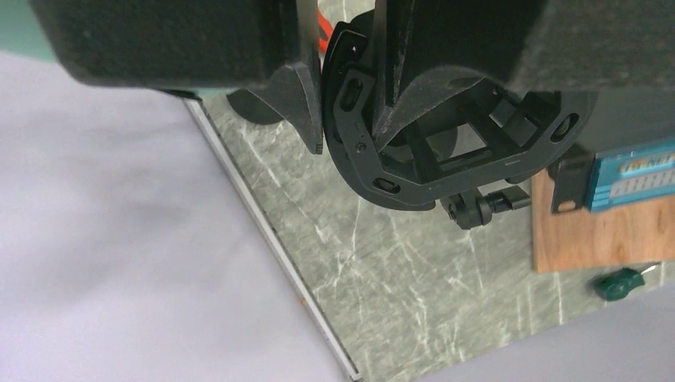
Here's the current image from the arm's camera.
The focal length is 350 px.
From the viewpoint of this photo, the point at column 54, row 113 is 30.3 cm away.
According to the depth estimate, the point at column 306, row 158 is 50.6 cm from the camera.
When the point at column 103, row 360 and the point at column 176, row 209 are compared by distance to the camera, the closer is the point at column 103, row 360.
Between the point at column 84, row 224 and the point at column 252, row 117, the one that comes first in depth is the point at column 84, row 224.
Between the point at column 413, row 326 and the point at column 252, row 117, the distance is 40.9 cm.
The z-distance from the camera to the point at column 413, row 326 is 55.5 cm.
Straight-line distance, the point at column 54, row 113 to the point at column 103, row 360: 21.6 cm.
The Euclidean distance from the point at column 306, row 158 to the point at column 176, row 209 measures 19.2 cm.
